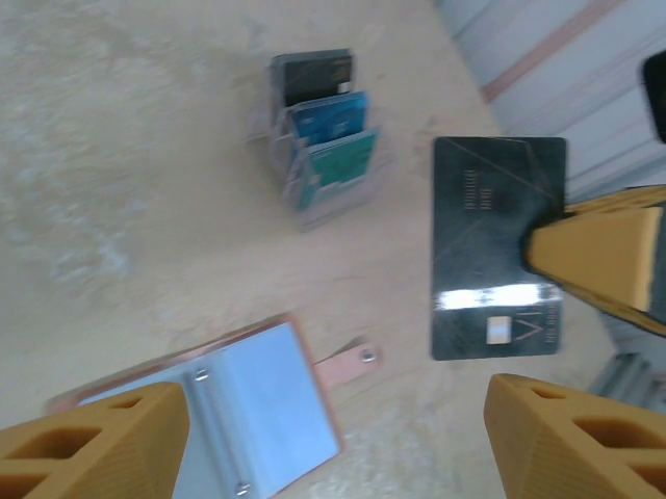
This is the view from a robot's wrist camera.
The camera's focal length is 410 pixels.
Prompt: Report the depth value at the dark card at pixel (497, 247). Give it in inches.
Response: 6 in

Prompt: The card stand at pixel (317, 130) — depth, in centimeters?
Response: 33 cm

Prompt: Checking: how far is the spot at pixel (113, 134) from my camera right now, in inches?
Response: 11 in

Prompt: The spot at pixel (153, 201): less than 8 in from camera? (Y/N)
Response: N

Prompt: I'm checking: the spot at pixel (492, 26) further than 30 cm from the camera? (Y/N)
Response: Y

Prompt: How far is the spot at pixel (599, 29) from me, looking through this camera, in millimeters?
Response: 559 mm

